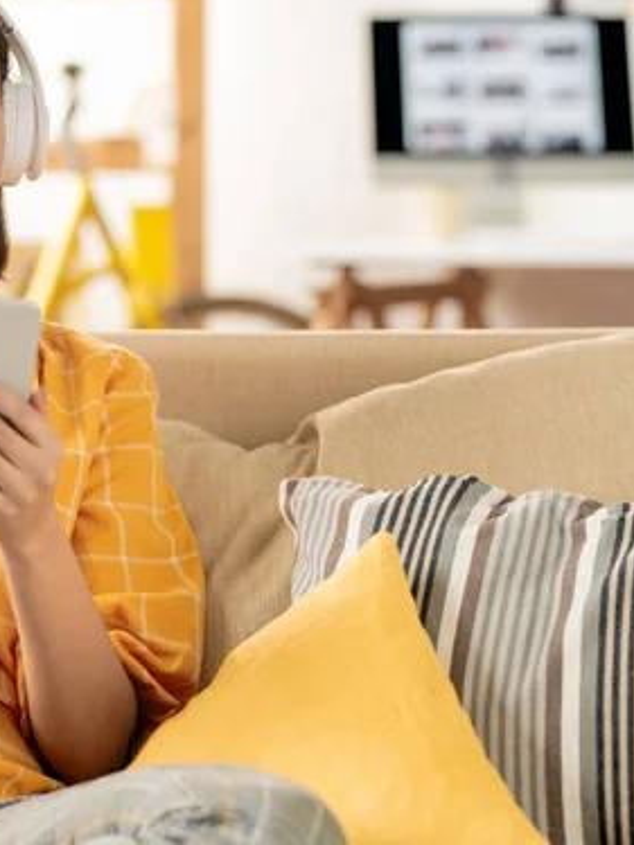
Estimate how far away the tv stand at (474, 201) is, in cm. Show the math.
Edge pixels: (435, 198), (523, 198)
True span ≈ 15.7 cm
Span in the image = 523 − 435 = 88 px
Focal length ≈ 3090 px
Depth = focal length × true span ÷ span in the image = 3090 × 15.7 ÷ 88 = 551.3 cm
